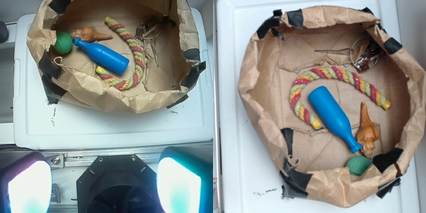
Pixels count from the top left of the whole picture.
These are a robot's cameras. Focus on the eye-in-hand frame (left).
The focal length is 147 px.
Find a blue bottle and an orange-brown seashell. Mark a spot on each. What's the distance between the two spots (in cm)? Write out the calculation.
Blue bottle: pixel (104, 56), depth ≈ 27.1 cm
Orange-brown seashell: pixel (92, 34), depth ≈ 28.4 cm
Difference across the image ≈ 5.3 cm
Depth difference = 28.4 − 27.1 = 1.3 cm
Total distance = √(difference across the image² + depth difference²) = √(5.3² + 1.3²) = 5.5 cm
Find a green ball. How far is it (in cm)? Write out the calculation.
Pixel: (64, 43)
Opposite edges: (61, 54), (66, 32)
Apparent span = √((66 − 61)² + (54 − 32)²) = 23 px
Real span ≈ 4.2 cm
Depth = focal length × real span ÷ apparent span = 147 × 4.2 ÷ 23 = 26.8 cm
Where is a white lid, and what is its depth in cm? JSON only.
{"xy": [119, 124], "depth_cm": 29.6}
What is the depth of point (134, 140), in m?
0.294
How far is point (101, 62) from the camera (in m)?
0.278
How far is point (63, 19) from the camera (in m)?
0.294
